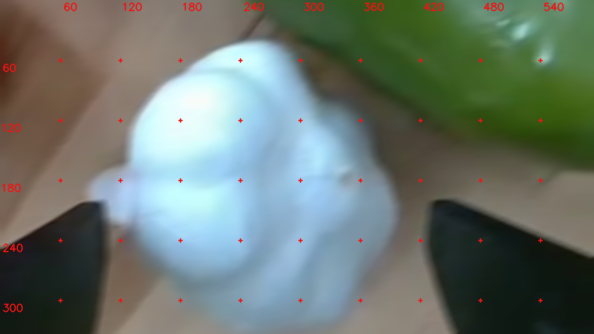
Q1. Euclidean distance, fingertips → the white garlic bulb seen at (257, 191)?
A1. 0.011 m

